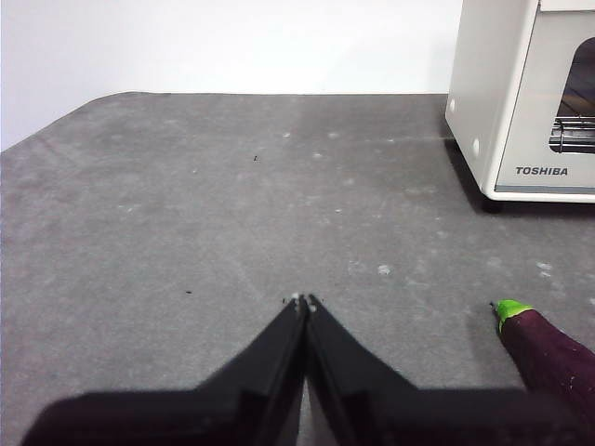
**How far forward until the jaws are level with the cream-white Toshiba oven at x=522, y=104 (centimetres)?**
~23 centimetres.

**The eggplant at x=554, y=364, relative to the gripper: left side or right side?**
Right.

**In the end effector frame, what up/down move lines me up with the cream-white Toshiba oven at x=522, y=104 (centimetres)?**
Up 4 centimetres.

**What's the distance from my viewpoint to the eggplant at x=554, y=364 (centimetres)?**
~22 centimetres.

**what sideways move puts the gripper in line with the cream-white Toshiba oven at x=522, y=104 (centimetres)?**
Right 16 centimetres.

**on the wrist cam picture how far up or down is the eggplant at x=554, y=364 from where the fingers aim
In centimetres, please.**
Down 8 centimetres.

